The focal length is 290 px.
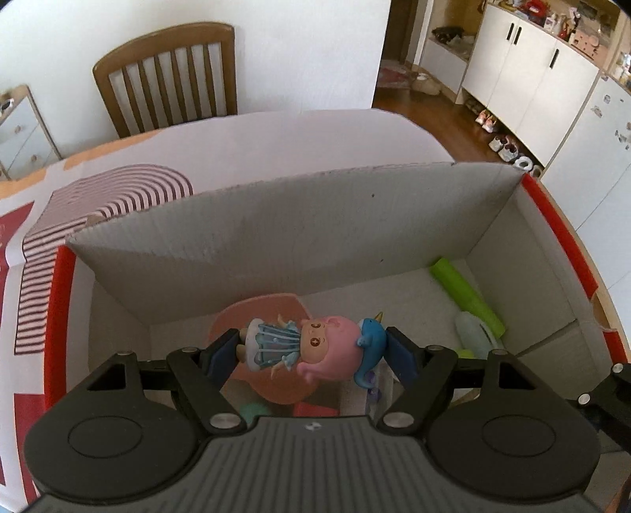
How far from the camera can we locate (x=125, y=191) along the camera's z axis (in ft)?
0.831

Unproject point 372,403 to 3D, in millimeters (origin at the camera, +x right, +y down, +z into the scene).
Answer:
(39, 90, 172)

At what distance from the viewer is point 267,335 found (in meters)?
0.131

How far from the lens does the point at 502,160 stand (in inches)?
63.21

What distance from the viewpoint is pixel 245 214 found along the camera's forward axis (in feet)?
0.444

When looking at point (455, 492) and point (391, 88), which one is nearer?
point (455, 492)

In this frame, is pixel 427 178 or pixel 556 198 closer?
pixel 427 178

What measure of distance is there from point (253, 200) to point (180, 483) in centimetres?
11.4

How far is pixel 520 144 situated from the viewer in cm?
151.5

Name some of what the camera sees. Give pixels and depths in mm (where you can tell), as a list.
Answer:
- small doll [304, 347]: 126 mm
- wooden chair [166, 75]: 727 mm
- peach disc [256, 312]
- cardboard box [276, 237]: 154 mm

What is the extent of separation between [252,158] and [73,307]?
235 mm

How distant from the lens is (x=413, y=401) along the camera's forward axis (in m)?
0.067

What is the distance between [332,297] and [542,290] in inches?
5.99

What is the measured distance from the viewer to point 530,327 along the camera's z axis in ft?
0.552

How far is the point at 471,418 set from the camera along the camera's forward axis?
0.055 metres

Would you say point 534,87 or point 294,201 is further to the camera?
point 534,87

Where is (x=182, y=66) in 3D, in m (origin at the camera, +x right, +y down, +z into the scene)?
(-0.417, -0.629, 0.725)

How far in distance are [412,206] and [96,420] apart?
173mm
